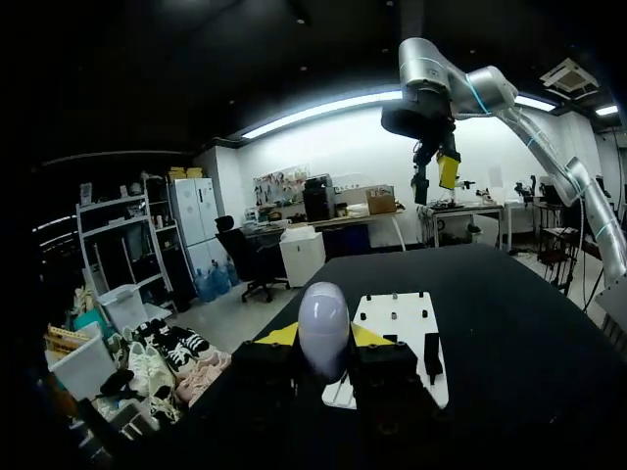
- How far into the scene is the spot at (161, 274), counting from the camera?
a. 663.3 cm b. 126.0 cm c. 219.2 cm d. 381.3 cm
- c. 219.2 cm
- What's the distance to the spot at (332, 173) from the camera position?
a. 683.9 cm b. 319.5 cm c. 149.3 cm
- b. 319.5 cm
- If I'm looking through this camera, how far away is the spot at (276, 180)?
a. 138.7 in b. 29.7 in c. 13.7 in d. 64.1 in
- a. 138.7 in
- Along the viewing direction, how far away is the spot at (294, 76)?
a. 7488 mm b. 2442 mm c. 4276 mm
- b. 2442 mm
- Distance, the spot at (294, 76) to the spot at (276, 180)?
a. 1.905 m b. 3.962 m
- a. 1.905 m
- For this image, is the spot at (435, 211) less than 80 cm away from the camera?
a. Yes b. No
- b. No
